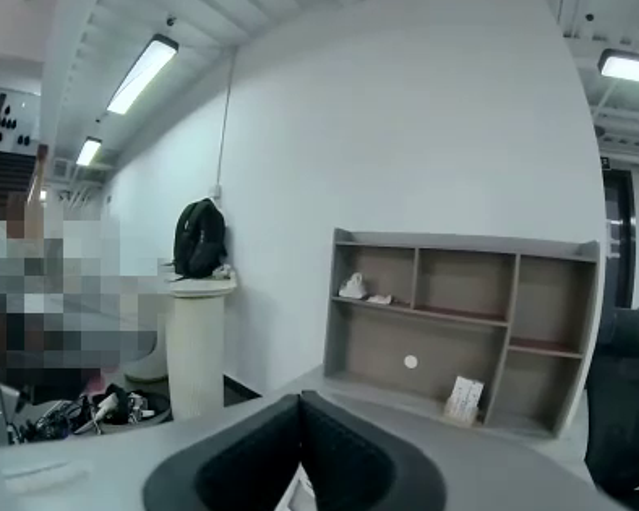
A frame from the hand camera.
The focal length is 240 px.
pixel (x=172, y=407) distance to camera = 992 mm
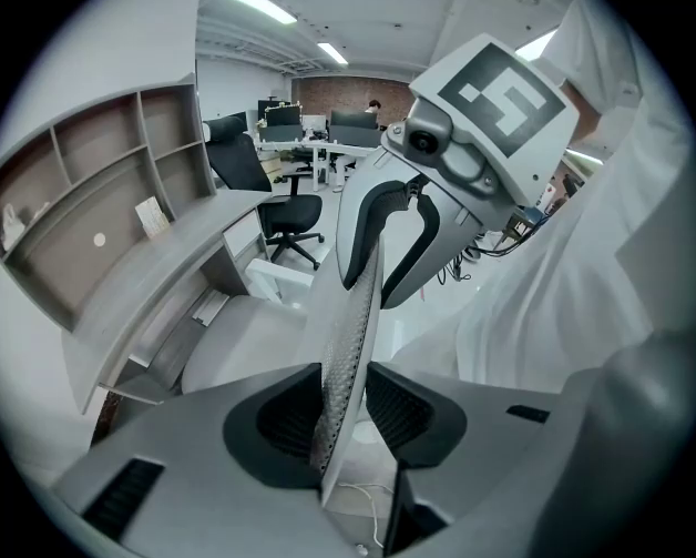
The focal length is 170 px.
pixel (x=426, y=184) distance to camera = 99 mm
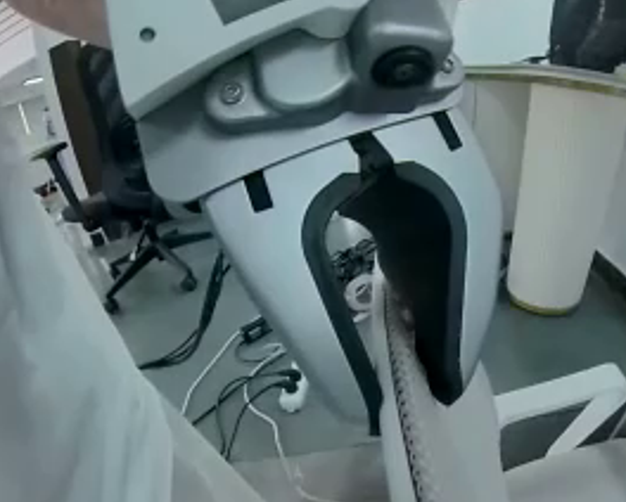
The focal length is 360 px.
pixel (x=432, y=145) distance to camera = 117 mm
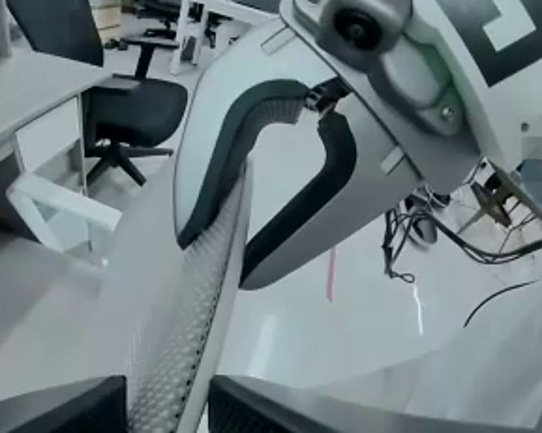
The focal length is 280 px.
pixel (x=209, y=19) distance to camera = 2475 mm
